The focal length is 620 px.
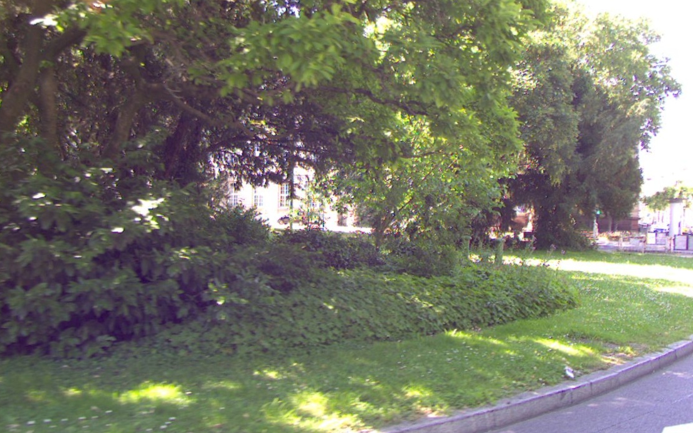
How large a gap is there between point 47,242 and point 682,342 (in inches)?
311

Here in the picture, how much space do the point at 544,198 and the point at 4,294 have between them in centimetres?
2632

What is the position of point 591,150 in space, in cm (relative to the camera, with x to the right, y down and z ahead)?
(1034, -270, 2741)

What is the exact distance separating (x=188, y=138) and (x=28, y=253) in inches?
357

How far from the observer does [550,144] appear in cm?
2546

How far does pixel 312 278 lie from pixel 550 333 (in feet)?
10.3

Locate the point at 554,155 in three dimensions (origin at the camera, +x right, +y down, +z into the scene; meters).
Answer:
(8.36, -2.39, 25.86)

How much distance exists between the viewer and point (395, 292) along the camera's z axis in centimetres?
777

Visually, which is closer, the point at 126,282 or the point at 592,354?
the point at 126,282

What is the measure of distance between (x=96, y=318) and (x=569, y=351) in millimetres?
5031

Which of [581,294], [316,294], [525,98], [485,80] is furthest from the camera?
[525,98]

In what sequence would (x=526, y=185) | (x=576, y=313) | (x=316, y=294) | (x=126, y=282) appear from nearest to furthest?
(x=126, y=282), (x=316, y=294), (x=576, y=313), (x=526, y=185)

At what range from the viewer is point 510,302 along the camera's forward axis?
9.05 meters

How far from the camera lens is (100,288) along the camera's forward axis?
520 cm

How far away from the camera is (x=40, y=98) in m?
9.01

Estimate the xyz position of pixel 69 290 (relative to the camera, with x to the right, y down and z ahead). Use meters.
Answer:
(-2.41, 0.62, 5.17)

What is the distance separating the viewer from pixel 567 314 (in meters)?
9.40

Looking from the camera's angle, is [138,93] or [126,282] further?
[138,93]

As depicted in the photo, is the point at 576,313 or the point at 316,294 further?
the point at 576,313

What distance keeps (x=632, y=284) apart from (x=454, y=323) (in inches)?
290

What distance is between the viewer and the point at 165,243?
6.86 m

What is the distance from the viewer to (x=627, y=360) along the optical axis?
6880 millimetres

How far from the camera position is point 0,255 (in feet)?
16.7
